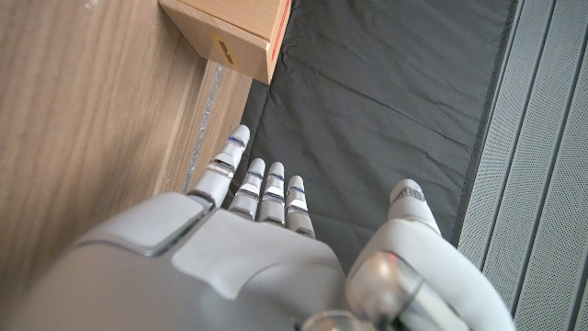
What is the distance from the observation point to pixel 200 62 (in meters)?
0.250

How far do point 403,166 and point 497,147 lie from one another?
3.843 feet

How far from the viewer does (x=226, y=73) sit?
0.353 metres

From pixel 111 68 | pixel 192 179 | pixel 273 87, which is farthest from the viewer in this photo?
pixel 273 87

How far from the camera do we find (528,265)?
105.7cm

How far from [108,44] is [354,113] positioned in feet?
2.005

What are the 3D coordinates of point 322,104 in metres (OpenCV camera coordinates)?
(0.078, -0.195, 0.630)

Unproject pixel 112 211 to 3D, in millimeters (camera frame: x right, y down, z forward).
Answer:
(-158, 31, 175)

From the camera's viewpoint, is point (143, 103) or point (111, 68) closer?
point (111, 68)

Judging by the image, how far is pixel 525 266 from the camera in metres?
1.072

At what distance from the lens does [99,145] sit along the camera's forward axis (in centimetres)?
14.3

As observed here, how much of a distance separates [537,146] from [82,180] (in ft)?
6.093

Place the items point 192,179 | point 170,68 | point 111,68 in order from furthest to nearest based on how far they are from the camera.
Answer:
point 192,179 → point 170,68 → point 111,68

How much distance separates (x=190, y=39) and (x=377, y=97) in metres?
0.603

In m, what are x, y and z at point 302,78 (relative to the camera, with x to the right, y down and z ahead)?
(0.016, -0.263, 0.617)

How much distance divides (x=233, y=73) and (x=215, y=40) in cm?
22.1

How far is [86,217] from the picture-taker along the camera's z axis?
0.150 metres

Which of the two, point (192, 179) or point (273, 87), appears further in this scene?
point (273, 87)

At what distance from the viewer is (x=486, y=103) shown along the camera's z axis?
29.90 inches

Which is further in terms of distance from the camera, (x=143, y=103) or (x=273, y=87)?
(x=273, y=87)

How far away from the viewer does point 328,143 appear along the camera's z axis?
634 millimetres

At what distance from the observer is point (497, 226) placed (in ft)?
4.000

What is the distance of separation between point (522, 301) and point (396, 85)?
1.240 meters
